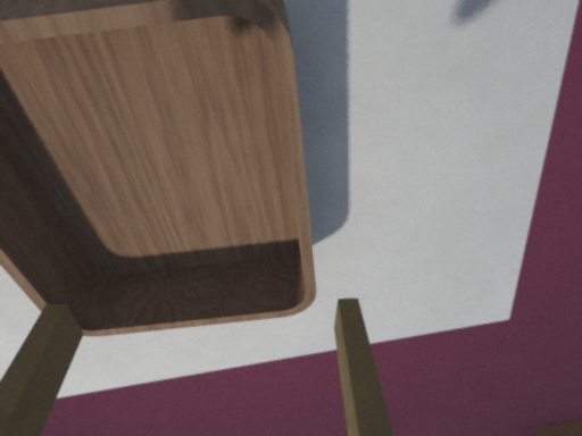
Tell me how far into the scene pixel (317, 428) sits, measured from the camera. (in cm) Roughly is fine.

223

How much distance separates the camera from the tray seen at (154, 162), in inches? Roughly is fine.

9

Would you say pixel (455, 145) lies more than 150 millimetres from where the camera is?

Yes

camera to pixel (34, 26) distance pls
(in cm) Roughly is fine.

13

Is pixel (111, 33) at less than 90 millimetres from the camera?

No

